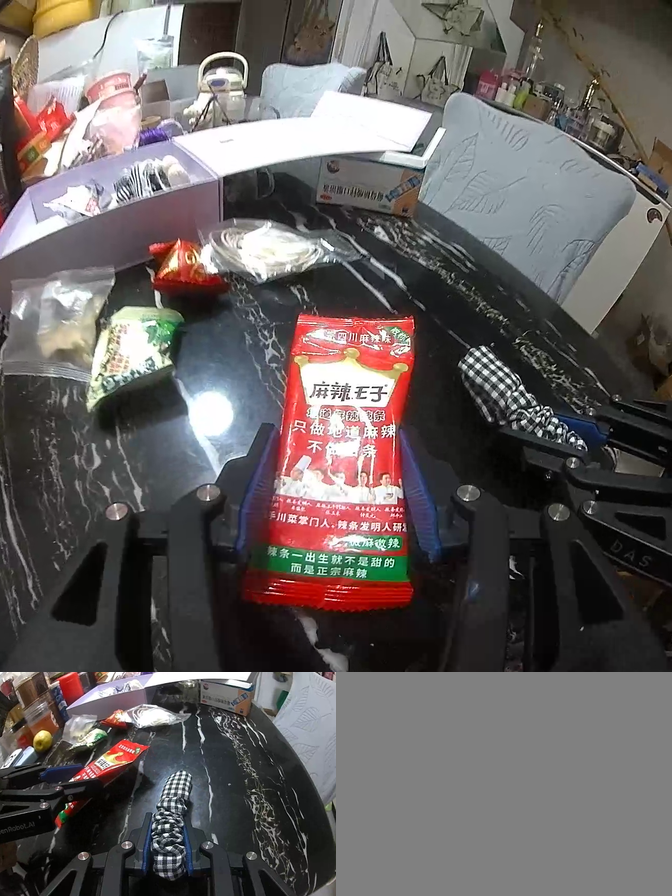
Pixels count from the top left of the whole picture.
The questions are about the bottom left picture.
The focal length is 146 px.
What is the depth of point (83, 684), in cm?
39.4
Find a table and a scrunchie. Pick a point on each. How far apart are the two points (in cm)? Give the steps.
Table: pixel (229, 764), depth ≈ 17.9 cm
Scrunchie: pixel (170, 823), depth ≈ 9.7 cm
Gap across the image ≈ 9.4 cm
Depth gap = 17.9 − 9.7 = 8.2 cm
Total distance = √(gap across the image² + depth gap²) = √(9.4² + 8.2²) = 12.5 cm
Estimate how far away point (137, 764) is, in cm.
19.5
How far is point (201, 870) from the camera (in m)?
0.06
